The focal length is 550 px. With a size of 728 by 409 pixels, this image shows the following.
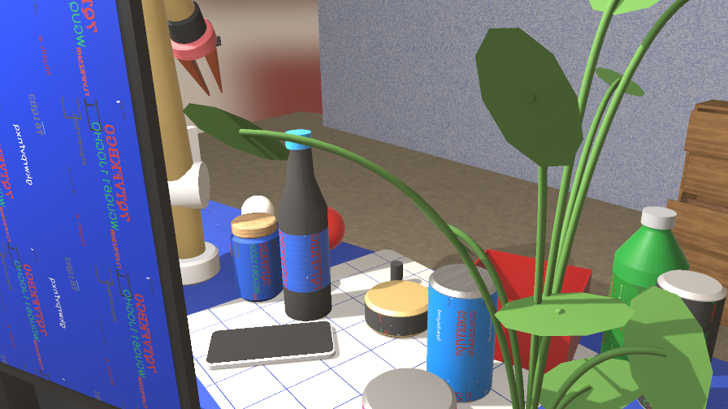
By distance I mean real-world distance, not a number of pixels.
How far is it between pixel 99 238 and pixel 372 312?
36.6cm

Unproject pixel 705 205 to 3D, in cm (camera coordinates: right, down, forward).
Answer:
(134.5, 0.5, 217.9)

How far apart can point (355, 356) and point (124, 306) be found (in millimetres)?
313

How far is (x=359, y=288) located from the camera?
762mm

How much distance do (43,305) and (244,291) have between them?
0.337 m

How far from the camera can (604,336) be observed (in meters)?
0.600

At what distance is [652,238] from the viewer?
21.32 inches

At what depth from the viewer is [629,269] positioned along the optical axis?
548mm

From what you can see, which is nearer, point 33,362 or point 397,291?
point 33,362

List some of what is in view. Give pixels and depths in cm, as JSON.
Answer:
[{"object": "cap", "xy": [396, 270], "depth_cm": 75.5}, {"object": "bottle", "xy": [304, 238], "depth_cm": 64.7}, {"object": "can", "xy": [461, 331], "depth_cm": 50.8}]

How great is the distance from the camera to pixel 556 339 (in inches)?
22.00

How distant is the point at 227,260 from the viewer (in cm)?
85.3

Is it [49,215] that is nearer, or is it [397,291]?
[49,215]

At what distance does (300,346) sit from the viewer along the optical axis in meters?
0.619

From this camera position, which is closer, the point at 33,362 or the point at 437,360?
the point at 33,362

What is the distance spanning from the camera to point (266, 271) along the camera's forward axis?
71.4 centimetres

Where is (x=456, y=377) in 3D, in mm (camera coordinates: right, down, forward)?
(88, 165, 526)

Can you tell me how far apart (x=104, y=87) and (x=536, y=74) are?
0.226m
